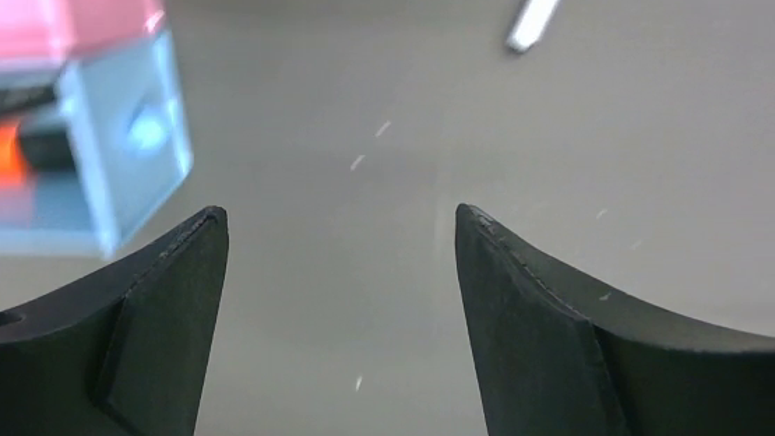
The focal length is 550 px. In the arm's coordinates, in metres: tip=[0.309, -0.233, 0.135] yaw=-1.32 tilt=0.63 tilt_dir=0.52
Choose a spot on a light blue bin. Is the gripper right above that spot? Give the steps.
Light blue bin: at (122, 113)
Spot straight below the gripper: (390, 127)
Error right in the image ≈ -0.100 m
Error up in the image ≈ 0.015 m
Image right, in the arm's axes = (cos(yaw), sin(yaw)) = (cos(-1.32), sin(-1.32)) = (0.248, -0.969)
Image up, in the arm's axes = (-sin(yaw), cos(yaw)) = (0.969, 0.248)
Move = error right * image right + error up * image up = -0.100 * (0.248, -0.969) + 0.015 * (0.969, 0.248) = (-0.010, 0.101) m
Target = tip + move = (0.309, -0.233) + (-0.010, 0.101) = (0.299, -0.132) m
Length of the move = sqrt((-0.010)^2 + 0.101^2) = 0.101 m
Lined up (within 0.02 m)? 0.101 >= 0.02, so no
